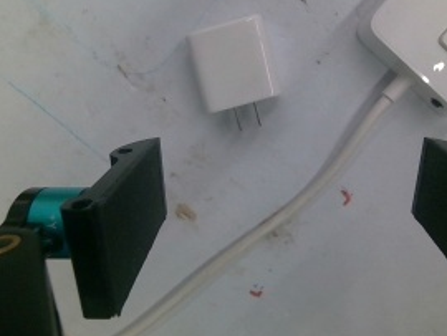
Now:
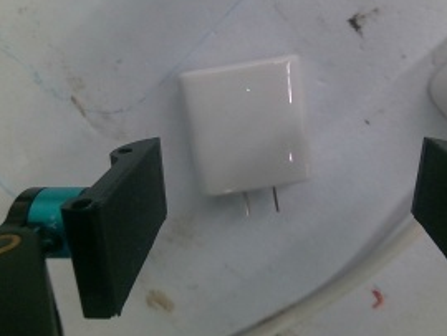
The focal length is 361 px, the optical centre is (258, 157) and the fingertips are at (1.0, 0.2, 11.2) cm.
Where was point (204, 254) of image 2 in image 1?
[214, 171]
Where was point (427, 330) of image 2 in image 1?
[388, 220]
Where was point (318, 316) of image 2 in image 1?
[303, 216]
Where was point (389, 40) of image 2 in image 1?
[325, 4]
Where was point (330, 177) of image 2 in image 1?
[297, 105]
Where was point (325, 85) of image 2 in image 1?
[285, 39]
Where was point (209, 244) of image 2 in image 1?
[217, 163]
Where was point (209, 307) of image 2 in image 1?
[221, 214]
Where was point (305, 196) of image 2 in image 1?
[280, 119]
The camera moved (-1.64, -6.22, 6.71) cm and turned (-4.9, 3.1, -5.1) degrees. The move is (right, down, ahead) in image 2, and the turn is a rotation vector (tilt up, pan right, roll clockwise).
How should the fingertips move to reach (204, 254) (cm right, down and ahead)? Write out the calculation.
In image 1: (214, 171)
Lens distortion: small
Without the rotation = (214, 171) rotated by (4.9, -3.1, 5.1) degrees = (194, 135)
Disparity in y = 135 - 254 = -119 px
Pixels from centre = 135 - 157 = -22 px
Depth = (focal length · move down - pixels from centre · move ahead) / disparity = (361 · (-6.22) - (-22) · 6.71) / (-119) = (-2245.42 - (-147.62)) / (-119) = -2097.8 / (-119) = 17.6 cm
Right of the camera = (x - centre x) · depth / focal length = (204 - 258) · 17.6 / 361 = -2.6 cm
Down from the camera = (y - centre y) · depth / focal length = (254 - 157) · 17.6 / 361 = 4.7 cm
From the fingertips = (right, down, depth) - fingertips = (-2.6, 4.7, 17.6) - (1.0, 0.2, 11.2) = (-3.6, 4.5, 6.4) cm
Would closing now pinch that exact spot? no
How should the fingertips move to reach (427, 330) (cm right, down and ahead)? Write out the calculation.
In image 1: (388, 220)
Lens distortion: small
Without the rotation = (388, 220) rotated by (4.9, -3.1, 5.1) degrees = (360, 198)
Disparity in y = 198 - 330 = -132 px
Pixels from centre = 198 - 157 = 41 px
Depth = (focal length · move down - pixels from centre · move ahead) / disparity = (361 · (-6.22) - 41 · 6.71) / (-132) = (-2245.42 - 275.11) / (-132) = -2520.53 / (-132) = 19.1 cm
Right of the camera ≈ 9.1 cm
Down from the camera ≈ 9.3 cm
From the fingertips = (right, down, depth) - fingertips = (9.1, 9.3, 19.1) - (1.0, 0.2, 11.2) = (8.1, 9.1, 7.9) cm
Would closing now pinch that exact spot? no
